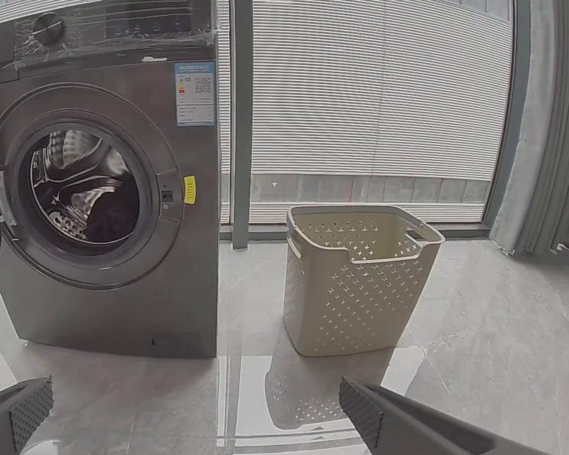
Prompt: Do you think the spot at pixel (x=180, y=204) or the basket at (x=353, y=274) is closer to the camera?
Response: the spot at pixel (x=180, y=204)

